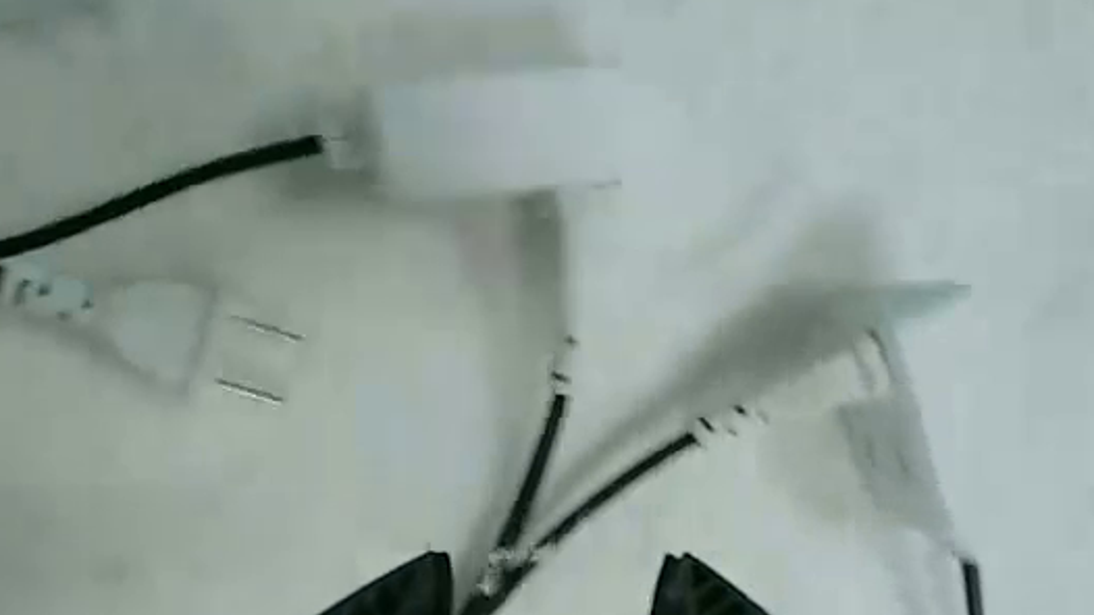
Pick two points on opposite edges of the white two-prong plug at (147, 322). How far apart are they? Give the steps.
Actual size ≈ 1.8 cm
Opposite edges: (134, 370), (159, 280)
Size in the image = √((159 − 134)² + (370 − 280)²) = 93 px
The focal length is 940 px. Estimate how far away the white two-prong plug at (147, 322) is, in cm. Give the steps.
Depth = focal length × actual size / size in the image = 940 × 1.8 / 93 = 18.2 cm
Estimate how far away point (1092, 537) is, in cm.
22.4
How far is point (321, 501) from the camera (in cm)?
19.2
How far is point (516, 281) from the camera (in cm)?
19.5
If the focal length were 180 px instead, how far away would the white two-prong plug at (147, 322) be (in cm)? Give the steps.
Depth = focal length × actual size / size in the image = 180 × 1.8 / 93 = 3.5 cm
